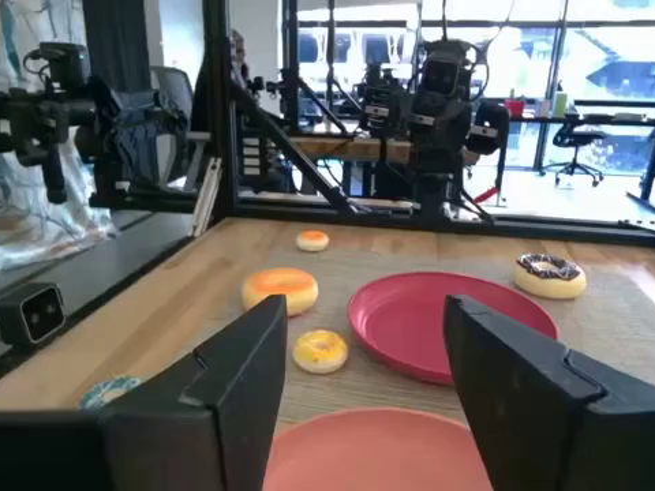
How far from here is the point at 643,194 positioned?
3.858 meters

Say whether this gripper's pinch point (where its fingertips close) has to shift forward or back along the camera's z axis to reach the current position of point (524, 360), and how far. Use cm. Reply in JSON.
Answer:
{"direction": "back", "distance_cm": 3.8}

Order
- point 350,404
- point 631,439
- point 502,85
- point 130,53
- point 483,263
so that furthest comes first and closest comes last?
1. point 502,85
2. point 130,53
3. point 483,263
4. point 350,404
5. point 631,439

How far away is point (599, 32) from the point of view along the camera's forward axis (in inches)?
148.65

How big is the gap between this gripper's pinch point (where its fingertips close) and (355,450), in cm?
21.4

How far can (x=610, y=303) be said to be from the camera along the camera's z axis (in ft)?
1.701

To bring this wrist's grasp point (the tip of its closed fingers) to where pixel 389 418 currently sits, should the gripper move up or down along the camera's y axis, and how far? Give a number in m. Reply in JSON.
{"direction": "down", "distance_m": 0.097}

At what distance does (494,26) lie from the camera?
398.9 cm

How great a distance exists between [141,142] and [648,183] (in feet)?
14.419

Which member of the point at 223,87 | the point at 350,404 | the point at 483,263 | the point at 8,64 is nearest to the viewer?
the point at 350,404

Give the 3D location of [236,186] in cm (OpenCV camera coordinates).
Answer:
(-16.3, -10.7, 80.0)

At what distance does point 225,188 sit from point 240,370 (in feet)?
2.466

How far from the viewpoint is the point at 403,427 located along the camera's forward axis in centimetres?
29.3

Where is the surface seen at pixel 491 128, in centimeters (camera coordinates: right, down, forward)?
(21.5, -15.2, 57.6)

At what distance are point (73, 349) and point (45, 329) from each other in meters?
0.034

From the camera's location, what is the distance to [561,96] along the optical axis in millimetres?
3865

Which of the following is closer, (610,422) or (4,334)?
(610,422)

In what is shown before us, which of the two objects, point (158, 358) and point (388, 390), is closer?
point (388, 390)

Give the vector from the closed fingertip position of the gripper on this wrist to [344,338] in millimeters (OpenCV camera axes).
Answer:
(6, 74, 330)

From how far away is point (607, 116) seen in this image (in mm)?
3833

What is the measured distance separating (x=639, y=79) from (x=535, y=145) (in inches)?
38.84

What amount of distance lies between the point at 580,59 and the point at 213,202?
4248 millimetres

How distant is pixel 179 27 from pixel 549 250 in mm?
3855

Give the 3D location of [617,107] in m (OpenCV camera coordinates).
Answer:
(2.593, -1.238, 3.908)

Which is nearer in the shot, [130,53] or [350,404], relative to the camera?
[350,404]

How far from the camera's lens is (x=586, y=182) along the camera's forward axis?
4082 mm

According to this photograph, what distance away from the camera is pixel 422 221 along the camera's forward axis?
2.452 feet
